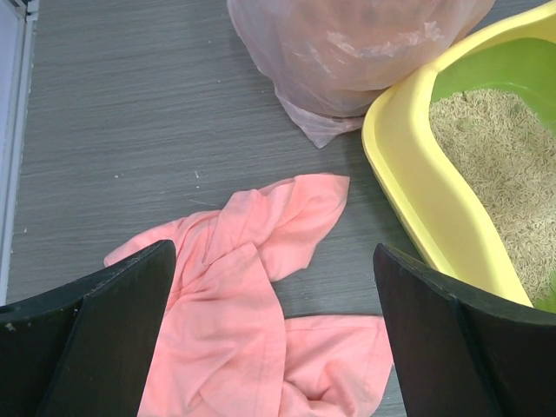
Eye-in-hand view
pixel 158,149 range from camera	46.0 cm
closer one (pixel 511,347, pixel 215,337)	pixel 511,347
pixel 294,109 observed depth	43.2 cm
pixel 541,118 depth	43.7 cm
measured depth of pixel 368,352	37.2 cm
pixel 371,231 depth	41.5 cm
